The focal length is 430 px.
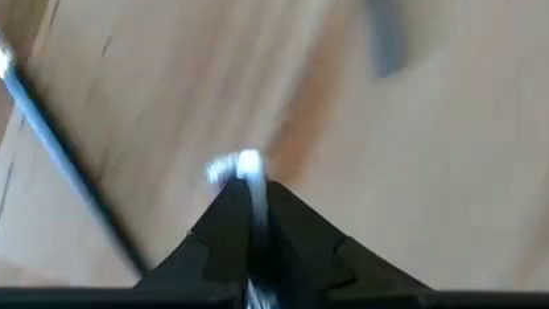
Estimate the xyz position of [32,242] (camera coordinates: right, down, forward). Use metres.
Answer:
(-0.089, 0.033, 0.150)

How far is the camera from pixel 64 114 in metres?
0.141

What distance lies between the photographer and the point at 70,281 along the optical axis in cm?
15.4

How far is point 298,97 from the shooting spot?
0.149m

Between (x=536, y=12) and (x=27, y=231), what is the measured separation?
19.3 cm

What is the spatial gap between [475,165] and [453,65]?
1.44 inches

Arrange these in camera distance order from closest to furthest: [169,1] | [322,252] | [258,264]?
[322,252], [258,264], [169,1]

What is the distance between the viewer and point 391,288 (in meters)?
0.062

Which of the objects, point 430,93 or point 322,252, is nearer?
point 322,252

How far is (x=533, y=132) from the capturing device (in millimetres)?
160

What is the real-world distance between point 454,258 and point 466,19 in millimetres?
85

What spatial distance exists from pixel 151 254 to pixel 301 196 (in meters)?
0.059

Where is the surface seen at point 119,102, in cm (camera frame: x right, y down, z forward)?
(-5.4, -1.8, 14.2)

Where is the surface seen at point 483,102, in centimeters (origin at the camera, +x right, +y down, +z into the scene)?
(7.1, -1.8, 15.6)

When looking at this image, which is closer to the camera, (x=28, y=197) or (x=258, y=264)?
(x=258, y=264)

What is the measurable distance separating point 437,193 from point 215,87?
87mm

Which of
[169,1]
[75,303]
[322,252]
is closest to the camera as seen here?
[75,303]

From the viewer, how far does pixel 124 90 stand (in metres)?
0.141

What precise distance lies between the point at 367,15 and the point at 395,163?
5.2 centimetres

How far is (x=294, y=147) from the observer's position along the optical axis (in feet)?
0.499

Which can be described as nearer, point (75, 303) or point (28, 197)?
point (75, 303)

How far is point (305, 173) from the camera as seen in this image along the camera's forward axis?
0.507 ft

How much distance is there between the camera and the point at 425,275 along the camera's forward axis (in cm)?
16.8
